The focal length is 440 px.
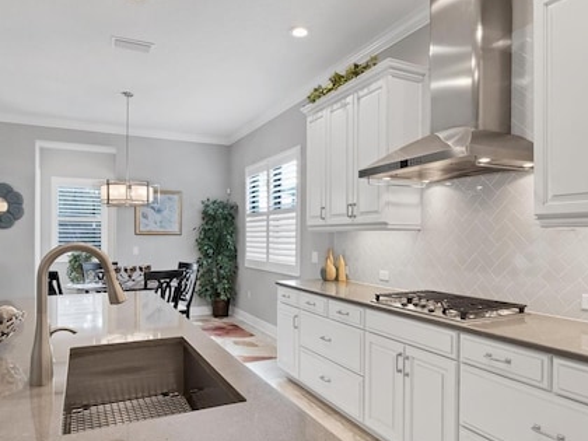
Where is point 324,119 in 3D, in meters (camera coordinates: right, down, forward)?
(0.27, -0.91, 3.98)

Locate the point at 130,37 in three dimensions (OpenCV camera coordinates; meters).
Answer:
(-1.39, -1.56, 3.77)

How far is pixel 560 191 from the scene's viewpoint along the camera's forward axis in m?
2.05

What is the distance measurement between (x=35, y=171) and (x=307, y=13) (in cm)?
467

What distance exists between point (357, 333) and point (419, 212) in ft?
3.47

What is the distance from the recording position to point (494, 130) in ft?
8.48

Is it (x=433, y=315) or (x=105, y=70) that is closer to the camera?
(x=433, y=315)

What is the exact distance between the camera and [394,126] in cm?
319

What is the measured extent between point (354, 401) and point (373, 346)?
1.59 feet

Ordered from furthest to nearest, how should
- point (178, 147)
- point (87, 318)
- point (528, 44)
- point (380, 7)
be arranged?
point (178, 147) > point (380, 7) > point (528, 44) > point (87, 318)

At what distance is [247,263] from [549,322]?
15.6ft

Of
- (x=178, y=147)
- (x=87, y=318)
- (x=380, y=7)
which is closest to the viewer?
(x=87, y=318)

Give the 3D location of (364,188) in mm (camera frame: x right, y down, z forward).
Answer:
(554, -248, 3426)

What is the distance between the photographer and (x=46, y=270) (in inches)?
44.1

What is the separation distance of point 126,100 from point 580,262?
5010 millimetres

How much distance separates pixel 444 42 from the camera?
2819mm

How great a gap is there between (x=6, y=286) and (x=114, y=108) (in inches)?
112

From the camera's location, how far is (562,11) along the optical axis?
82.9 inches

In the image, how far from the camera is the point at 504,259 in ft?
8.78

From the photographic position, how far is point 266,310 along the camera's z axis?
5.87 meters

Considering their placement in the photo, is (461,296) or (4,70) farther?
(4,70)

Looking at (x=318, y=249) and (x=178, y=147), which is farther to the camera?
(x=178, y=147)

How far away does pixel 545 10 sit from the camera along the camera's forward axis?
218 cm
